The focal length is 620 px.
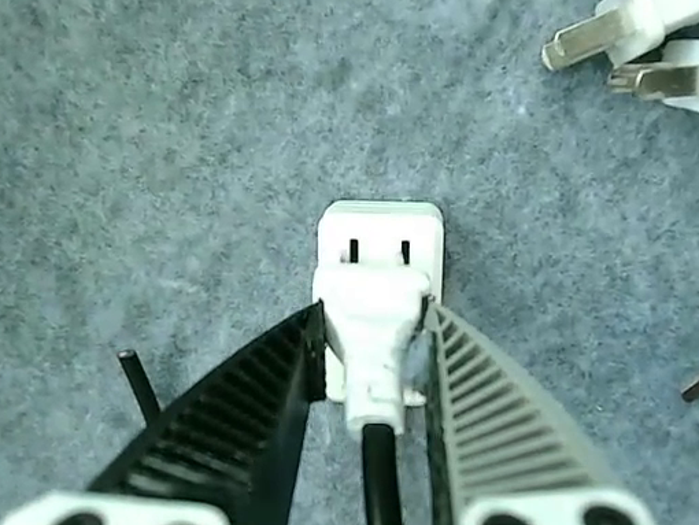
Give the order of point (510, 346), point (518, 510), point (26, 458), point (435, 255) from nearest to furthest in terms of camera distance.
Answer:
point (518, 510)
point (435, 255)
point (510, 346)
point (26, 458)

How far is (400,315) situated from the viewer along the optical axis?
129 millimetres

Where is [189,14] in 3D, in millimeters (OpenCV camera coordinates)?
(-39, -60, 149)

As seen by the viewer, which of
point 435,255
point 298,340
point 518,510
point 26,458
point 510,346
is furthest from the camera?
point 26,458

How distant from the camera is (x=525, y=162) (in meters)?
0.150

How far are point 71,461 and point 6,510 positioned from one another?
32mm

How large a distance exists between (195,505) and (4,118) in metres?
0.128

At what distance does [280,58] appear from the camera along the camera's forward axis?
0.492 feet

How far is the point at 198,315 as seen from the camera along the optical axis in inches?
6.84

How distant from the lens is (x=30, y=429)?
193 mm

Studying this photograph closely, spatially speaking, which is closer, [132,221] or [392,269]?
[392,269]

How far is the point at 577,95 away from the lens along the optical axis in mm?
144

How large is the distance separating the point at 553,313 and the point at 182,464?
0.351 feet

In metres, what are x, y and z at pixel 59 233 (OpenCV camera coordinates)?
(-0.079, -0.008, 0.171)

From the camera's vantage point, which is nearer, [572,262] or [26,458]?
[572,262]

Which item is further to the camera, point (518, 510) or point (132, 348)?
point (132, 348)

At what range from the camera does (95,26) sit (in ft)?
0.502

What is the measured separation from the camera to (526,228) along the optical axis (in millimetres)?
155

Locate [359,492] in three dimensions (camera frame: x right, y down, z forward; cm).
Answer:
(0.3, 6.8, 18.6)

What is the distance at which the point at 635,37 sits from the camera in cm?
12.6

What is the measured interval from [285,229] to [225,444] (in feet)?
0.258

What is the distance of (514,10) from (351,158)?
52 mm

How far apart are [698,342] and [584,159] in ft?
0.188
